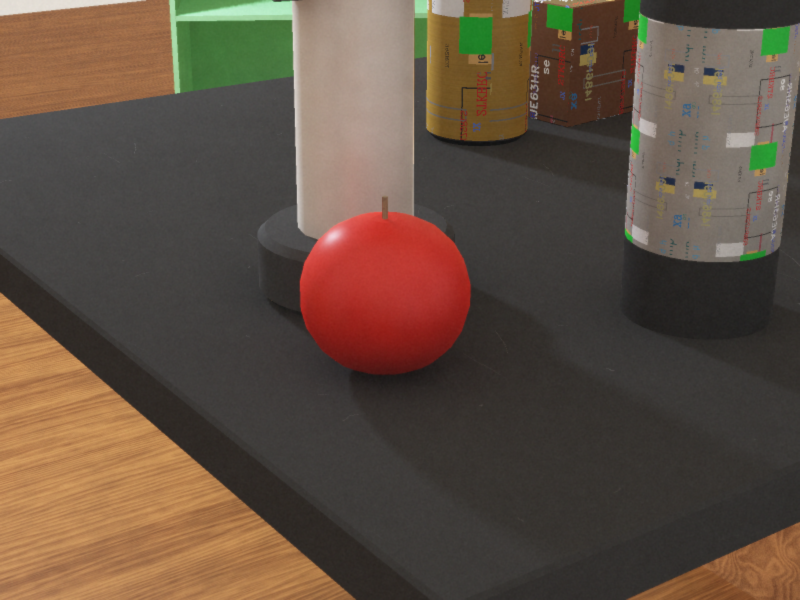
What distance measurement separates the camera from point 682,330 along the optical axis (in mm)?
669

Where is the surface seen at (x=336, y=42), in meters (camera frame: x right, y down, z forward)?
(-0.030, -0.122, 0.654)

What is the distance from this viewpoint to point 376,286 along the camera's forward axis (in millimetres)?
589

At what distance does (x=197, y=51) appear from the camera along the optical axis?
2.477 metres

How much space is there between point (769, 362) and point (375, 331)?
0.191 meters

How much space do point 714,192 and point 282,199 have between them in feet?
1.047

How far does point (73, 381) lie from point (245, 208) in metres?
1.464

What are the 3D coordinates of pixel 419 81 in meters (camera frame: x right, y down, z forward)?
(0.017, -0.186, 1.176)

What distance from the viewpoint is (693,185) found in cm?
64.2

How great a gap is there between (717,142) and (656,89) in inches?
1.48

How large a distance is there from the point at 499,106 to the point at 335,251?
1.324ft

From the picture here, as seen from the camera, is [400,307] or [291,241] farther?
[291,241]

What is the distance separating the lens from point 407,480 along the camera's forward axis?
0.540m

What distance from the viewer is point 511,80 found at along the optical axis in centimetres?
97.3

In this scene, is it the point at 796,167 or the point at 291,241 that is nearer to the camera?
the point at 291,241

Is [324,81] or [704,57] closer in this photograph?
[704,57]

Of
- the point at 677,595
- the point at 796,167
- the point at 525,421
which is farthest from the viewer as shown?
the point at 677,595

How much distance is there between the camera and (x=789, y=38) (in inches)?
24.54

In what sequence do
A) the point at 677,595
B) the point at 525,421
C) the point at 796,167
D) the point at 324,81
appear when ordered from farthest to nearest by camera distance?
1. the point at 677,595
2. the point at 796,167
3. the point at 324,81
4. the point at 525,421

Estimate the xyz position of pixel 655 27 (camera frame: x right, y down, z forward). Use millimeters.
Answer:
(117, -125, 632)

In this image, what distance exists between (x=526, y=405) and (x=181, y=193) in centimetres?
36.0

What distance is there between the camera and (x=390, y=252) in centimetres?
59.4

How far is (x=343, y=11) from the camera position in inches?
25.49
